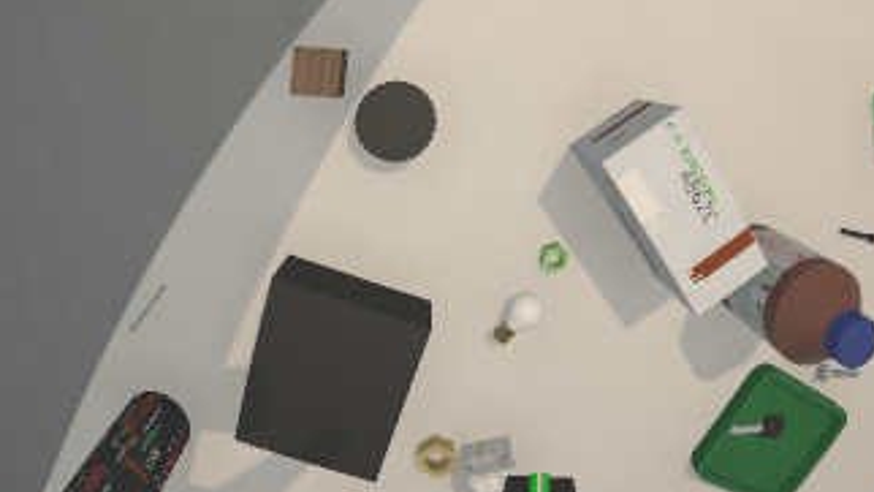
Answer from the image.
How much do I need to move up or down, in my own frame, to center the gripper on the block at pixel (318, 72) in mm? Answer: Shift 113 mm up to line up.
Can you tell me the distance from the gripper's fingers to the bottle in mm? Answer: Looks like 256 mm.
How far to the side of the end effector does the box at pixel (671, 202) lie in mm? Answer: Around 66 mm to the right.
